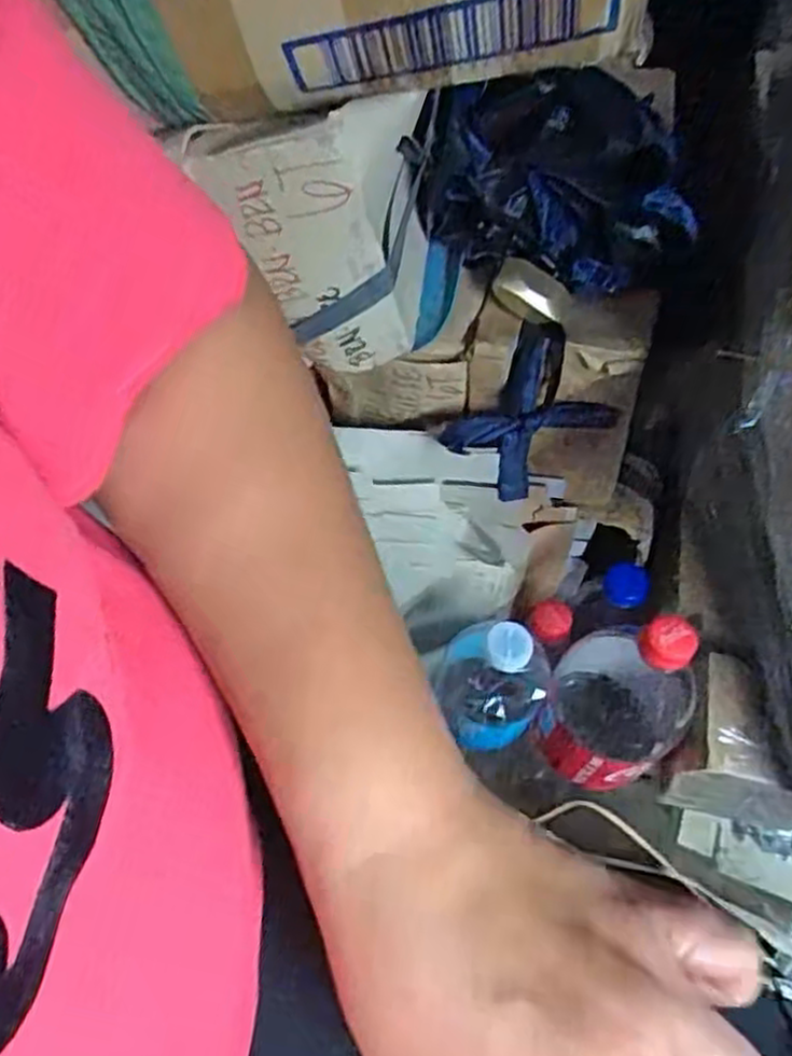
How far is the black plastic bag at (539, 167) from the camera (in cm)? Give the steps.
Opposite edges: (417, 204), (690, 206)
True size ≈ 16.8 cm
Apparent size = sqrt((690 - 417)^2 + (206 - 204)^2) = 273 px
Focal length ≈ 800 px
Distance = focal length * true size / apparent size = 800 * 16.8 / 273 = 49.2 cm
